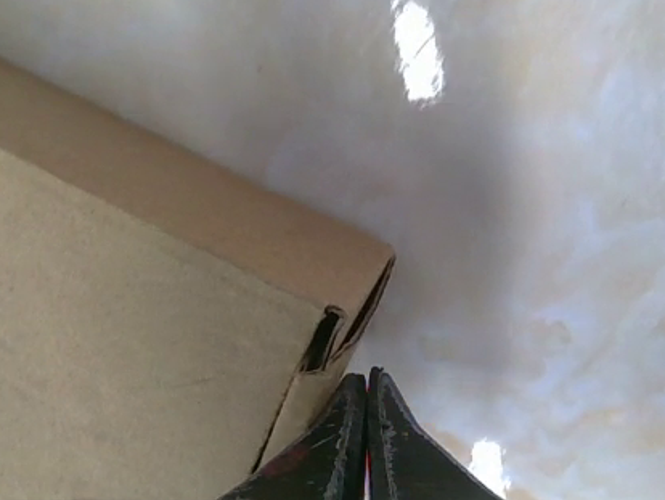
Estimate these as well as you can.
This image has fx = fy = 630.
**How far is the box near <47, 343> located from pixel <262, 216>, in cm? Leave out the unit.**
5.1

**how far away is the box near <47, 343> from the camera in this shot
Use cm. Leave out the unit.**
13.2

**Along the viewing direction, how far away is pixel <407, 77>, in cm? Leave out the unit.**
13.4

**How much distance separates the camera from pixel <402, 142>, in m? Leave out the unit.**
0.139

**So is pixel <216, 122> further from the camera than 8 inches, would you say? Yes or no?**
no

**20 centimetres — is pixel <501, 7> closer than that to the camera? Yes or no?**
yes

